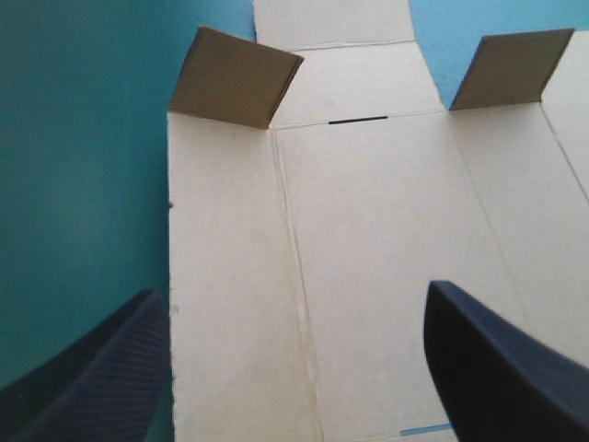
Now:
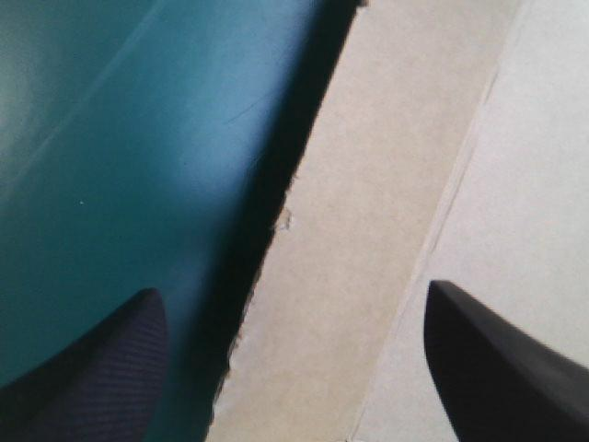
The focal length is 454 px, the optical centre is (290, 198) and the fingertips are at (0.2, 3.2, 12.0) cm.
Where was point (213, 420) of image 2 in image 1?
[175, 428]
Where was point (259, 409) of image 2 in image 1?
[210, 419]
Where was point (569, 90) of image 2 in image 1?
[331, 179]
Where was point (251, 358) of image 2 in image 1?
[188, 388]
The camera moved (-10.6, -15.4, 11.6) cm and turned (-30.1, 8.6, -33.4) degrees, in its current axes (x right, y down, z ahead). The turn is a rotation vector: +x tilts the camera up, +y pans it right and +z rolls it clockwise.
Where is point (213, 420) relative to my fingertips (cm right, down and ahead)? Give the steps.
In image 1: (175, 428)
Lens distortion: small
Corrected for the turn = (175, 428) rotated by (30.1, -8.6, 33.4) degrees = (72, 73)
Shift in y = 73 - 420 = -347 px
Pixels from centre = 73 - 198 = -125 px
Depth = (focal length * move down - pixels from centre * move ahead) / shift = (454 * (-15.4) - (-125) * 11.6) / (-347) = (-6991.6 - (-1450)) / (-347) = -5541.6 / (-347) = 16.0 cm
Right of the camera = (x - centre x) * depth / focal length = (213 - 290) * 16.0 / 454 = -2.7 cm
Down from the camera = (y - centre y) * depth / focal length = (420 - 198) * 16.0 / 454 = 7.8 cm
From the fingertips = (right, down, depth) - fingertips = (-2.7, 7.8, 16.0) - (0.2, 3.2, 12.0) = (-2.9, 4.6, 4.0) cm
Between the fingers? no
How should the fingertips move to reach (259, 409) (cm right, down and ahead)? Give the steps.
In image 1: (210, 419)
Lens distortion: small
Corrected for the turn = (210, 419) rotated by (30.1, -8.6, 33.4) degrees = (108, 85)
Shift in y = 85 - 409 = -324 px
Pixels from centre = 85 - 198 = -113 px
Depth = (focal length * move down - pixels from centre * move ahead) / shift = (454 * (-15.4) - (-113) * 11.6) / (-324) = (-6991.6 - (-1310.8)) / (-324) = -5680.8 / (-324) = 17.5 cm
Right of the camera = (x - centre x) * depth / focal length = (259 - 290) * 17.5 / 454 = -1.2 cm
Down from the camera = (y - centre y) * depth / focal length = (409 - 198) * 17.5 / 454 = 8.1 cm
From the fingertips = (right, down, depth) - fingertips = (-1.2, 8.1, 17.5) - (0.2, 3.2, 12.0) = (-1.4, 4.9, 5.5) cm
Between the fingers? no
